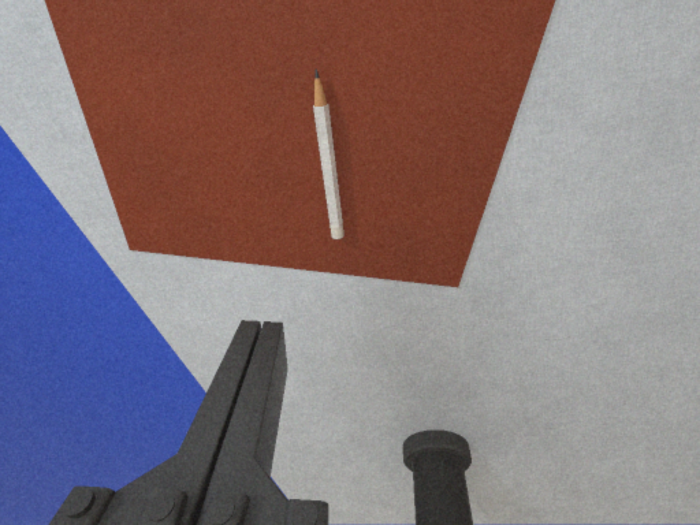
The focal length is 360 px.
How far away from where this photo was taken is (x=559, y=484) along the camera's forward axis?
527 mm

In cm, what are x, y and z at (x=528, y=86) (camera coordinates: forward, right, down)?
(22.9, 11.5, -11.3)

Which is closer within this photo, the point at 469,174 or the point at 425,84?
the point at 425,84

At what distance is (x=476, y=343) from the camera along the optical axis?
369 mm

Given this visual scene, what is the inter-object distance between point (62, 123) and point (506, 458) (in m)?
0.618

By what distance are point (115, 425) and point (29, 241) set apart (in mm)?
1362

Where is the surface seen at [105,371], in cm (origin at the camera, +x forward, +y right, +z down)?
(186.3, -127.2, 56.7)

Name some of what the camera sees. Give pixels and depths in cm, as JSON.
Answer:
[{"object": "pencil", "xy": [327, 159], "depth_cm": 25.6}]

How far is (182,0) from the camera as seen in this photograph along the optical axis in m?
0.216

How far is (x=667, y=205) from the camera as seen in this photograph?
268 mm

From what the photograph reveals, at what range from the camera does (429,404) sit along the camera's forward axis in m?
0.437

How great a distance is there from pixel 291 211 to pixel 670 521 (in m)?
0.769

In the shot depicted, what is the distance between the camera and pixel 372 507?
2.063ft

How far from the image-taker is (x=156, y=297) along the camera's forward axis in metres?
0.367

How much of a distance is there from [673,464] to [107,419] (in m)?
2.618

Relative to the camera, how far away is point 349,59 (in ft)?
0.745

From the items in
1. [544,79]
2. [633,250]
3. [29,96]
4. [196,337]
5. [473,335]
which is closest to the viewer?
[544,79]

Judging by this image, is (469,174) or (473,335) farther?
(473,335)
